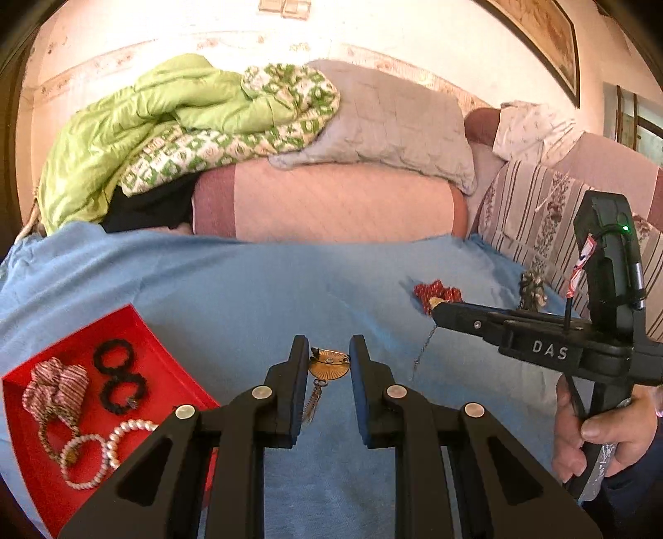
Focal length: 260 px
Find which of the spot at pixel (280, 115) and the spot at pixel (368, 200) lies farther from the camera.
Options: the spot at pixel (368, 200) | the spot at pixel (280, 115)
the spot at pixel (368, 200)
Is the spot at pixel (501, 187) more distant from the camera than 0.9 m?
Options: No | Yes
No
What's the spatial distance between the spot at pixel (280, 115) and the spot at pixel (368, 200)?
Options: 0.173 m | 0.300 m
0.300 m
